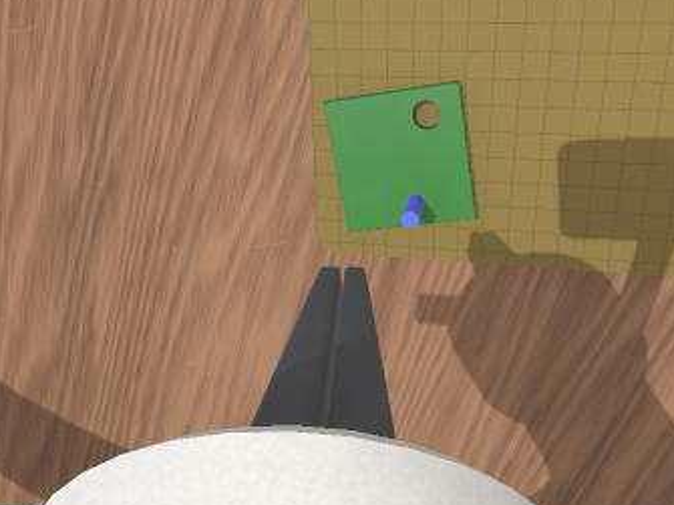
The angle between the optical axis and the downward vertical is 27 degrees.
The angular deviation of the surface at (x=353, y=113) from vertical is 90 degrees.
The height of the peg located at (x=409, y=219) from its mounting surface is 26 mm.
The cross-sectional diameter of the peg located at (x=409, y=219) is 8 mm.
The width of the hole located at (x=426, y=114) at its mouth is 14 mm.
